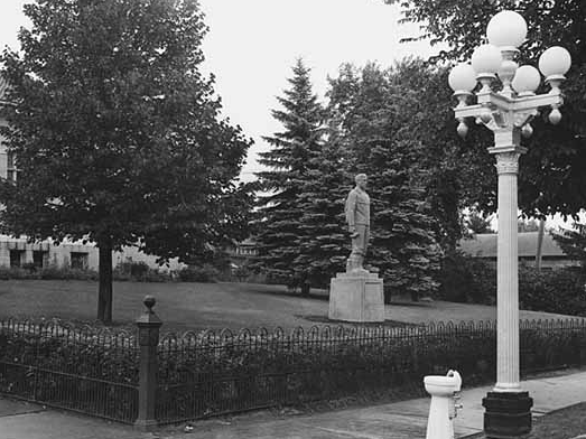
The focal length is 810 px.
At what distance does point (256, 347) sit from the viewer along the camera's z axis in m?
11.5

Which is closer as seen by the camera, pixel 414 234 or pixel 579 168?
pixel 579 168

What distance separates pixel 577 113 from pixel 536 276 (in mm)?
29291

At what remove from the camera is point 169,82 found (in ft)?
55.1

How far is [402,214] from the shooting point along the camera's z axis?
3390cm

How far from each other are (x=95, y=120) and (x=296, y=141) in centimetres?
1928

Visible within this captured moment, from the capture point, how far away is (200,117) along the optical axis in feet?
56.9

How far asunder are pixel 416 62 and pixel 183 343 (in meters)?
8.55

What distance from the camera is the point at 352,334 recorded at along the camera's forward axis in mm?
13693

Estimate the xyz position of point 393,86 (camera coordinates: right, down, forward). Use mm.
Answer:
(4966, -6541, 40021)

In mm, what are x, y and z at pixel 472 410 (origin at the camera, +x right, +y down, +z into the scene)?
(2889, 3080, 13060)

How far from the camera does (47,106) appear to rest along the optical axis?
15.9 meters

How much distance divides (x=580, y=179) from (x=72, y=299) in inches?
582

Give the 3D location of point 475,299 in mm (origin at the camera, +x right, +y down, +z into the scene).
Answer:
(9018, 3959, 40086)

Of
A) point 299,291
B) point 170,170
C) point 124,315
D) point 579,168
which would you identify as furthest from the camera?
point 299,291

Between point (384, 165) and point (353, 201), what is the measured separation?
13446 millimetres

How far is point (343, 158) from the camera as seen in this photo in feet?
113

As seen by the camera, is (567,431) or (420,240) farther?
(420,240)

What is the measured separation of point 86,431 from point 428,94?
342 inches

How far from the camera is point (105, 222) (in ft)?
53.4

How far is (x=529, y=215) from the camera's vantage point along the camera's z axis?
15.2 m

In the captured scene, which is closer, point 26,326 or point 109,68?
point 26,326

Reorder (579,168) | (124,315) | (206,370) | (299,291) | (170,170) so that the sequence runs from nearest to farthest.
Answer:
(206,370), (579,168), (170,170), (124,315), (299,291)
